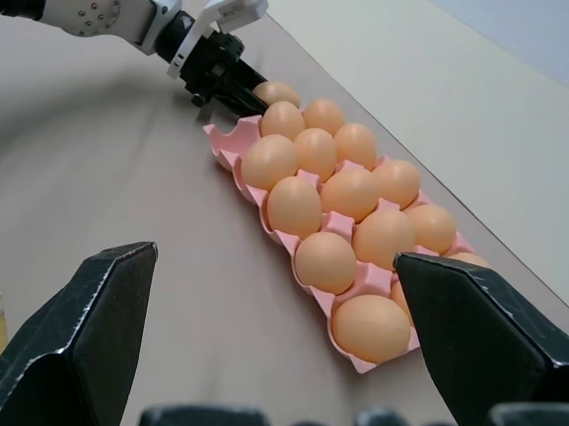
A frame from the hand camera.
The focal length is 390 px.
### I'm curious how wide the egg at x=370, y=327 is. (Unit: cm)
Close to 4.3 centimetres.

### Quick one: depth of the egg at x=370, y=327 (cm)?
21.6 centimetres, roughly.

